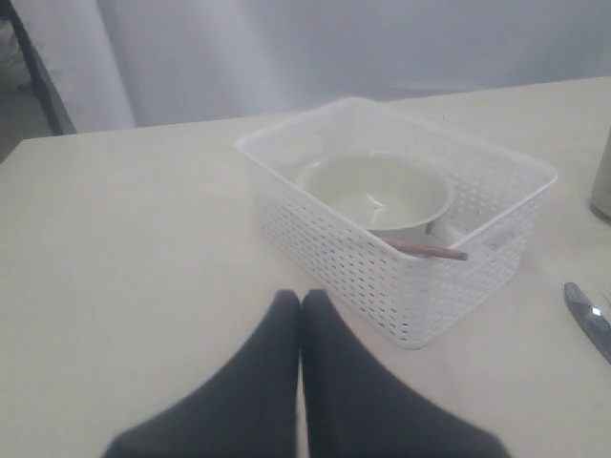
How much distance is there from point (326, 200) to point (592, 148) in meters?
0.327

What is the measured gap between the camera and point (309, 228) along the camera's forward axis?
0.348m

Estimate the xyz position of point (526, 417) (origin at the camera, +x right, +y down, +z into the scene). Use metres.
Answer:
(0.131, 0.123, 0.278)

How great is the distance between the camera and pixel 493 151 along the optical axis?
37.3 cm

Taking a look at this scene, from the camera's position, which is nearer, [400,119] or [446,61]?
[400,119]

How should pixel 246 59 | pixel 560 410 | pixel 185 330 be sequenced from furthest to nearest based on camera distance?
pixel 246 59, pixel 185 330, pixel 560 410

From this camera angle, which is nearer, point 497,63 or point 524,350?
point 524,350

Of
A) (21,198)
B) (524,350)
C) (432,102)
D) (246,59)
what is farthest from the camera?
(246,59)

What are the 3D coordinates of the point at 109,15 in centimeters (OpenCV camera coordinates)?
(-33.1, -32.8, 80.9)

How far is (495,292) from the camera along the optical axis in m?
0.362

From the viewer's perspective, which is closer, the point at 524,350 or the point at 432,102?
the point at 524,350

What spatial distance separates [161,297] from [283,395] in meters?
0.340

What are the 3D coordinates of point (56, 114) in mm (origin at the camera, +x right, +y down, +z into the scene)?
(-480, -183, 923)

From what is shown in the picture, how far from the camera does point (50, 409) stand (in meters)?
0.307

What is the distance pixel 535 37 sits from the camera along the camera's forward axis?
94.1 cm

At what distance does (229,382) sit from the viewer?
0.073 meters

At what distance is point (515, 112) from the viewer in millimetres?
624

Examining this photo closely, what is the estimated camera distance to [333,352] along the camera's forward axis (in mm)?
83

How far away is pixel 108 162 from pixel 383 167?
1.164 ft

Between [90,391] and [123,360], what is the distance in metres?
0.028

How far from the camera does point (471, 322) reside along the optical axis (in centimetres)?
33.9

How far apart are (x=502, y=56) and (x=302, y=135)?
69.0cm

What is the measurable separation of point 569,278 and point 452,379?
13.9cm
